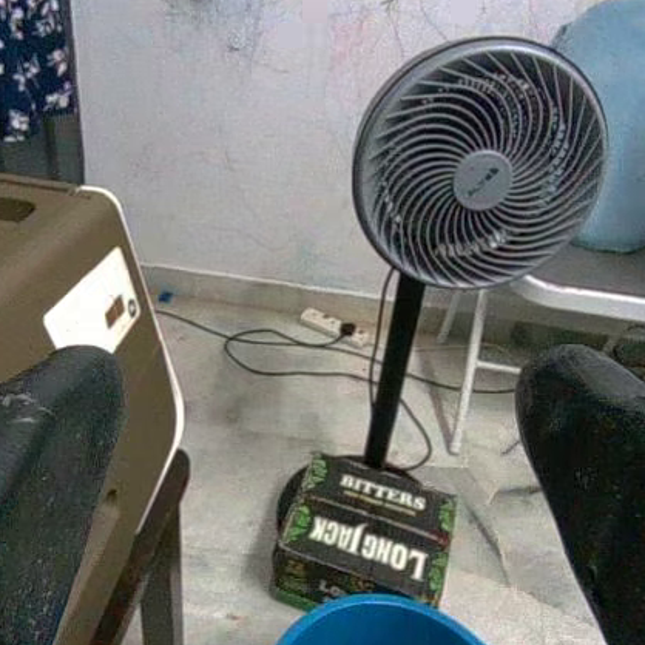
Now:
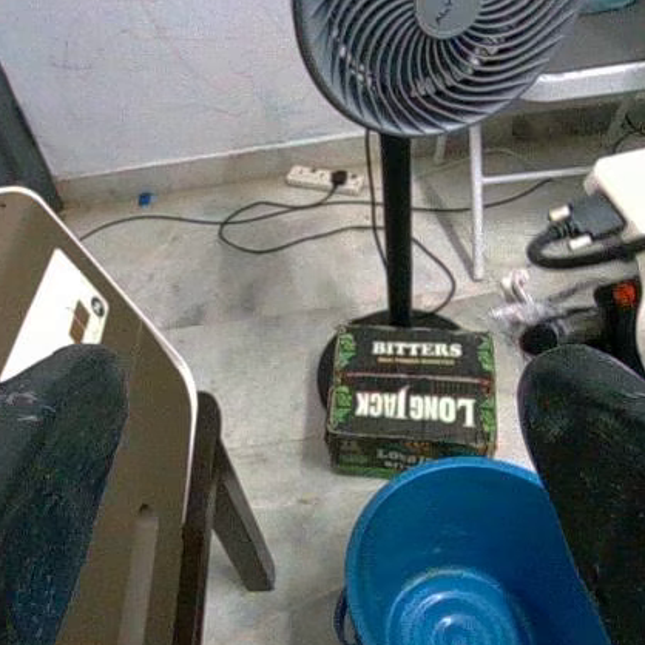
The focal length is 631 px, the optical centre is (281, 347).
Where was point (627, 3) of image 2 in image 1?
[627, 251]
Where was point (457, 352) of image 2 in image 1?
[420, 506]
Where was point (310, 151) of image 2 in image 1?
[328, 299]
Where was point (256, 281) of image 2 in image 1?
[246, 396]
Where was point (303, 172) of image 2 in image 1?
[316, 315]
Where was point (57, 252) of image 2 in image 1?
[117, 250]
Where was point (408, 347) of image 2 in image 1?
[375, 488]
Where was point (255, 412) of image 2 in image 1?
[209, 516]
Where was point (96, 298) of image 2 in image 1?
[133, 301]
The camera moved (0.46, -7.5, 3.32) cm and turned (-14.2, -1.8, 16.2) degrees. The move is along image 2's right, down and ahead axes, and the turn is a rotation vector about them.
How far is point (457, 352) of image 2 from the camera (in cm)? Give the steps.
Match in image 1: (420, 506)
Lens distortion: small
Corrected for the turn = (420, 506) rotated by (14.2, 1.8, -16.2) degrees = (454, 302)
Parallax in y = 302 - 352 = -50 px
Pixels from centre = 302 - 347 = -45 px
Depth = (focal length * move down - pixels from centre * move ahead) / parallax = (631 * (-7.5) - (-45) * 3.32) / (-50) = (-4732.5 - (-149.4)) / (-50) = -4583.1 / (-50) = 91.7 cm
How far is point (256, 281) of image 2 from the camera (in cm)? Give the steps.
Match in image 1: (246, 396)
Lens distortion: small
Corrected for the turn = (246, 396) rotated by (14.2, 1.8, -16.2) degrees = (258, 246)
Parallax in y = 246 - 281 = -35 px
Pixels from centre = 246 - 347 = -101 px
Depth = (focal length * move down - pixels from centre * move ahead) / parallax = (631 * (-7.5) - (-101) * 3.32) / (-35) = (-4732.5 - (-335.32)) / (-35) = -4397.18 / (-35) = 125.6 cm
